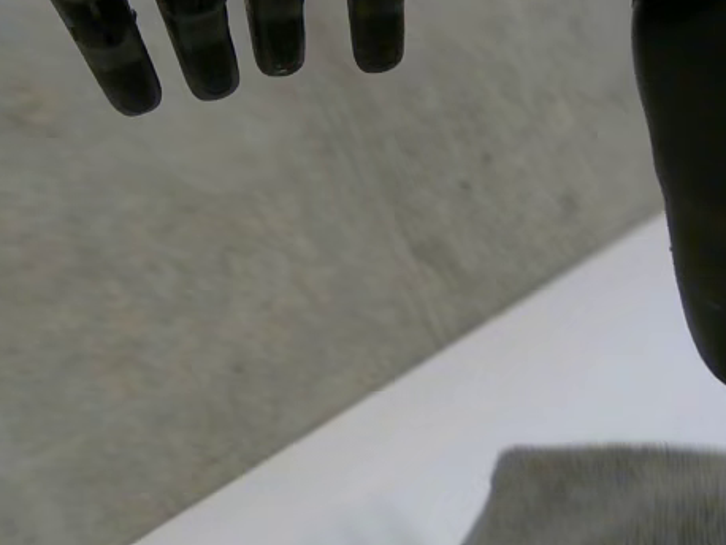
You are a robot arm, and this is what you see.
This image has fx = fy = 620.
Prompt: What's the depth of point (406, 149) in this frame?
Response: ~66.2cm

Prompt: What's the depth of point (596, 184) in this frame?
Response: ~73.6cm

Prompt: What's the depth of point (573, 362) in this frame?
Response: ~55.1cm

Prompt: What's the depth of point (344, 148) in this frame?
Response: ~64.3cm

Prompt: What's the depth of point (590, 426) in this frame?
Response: ~46.0cm

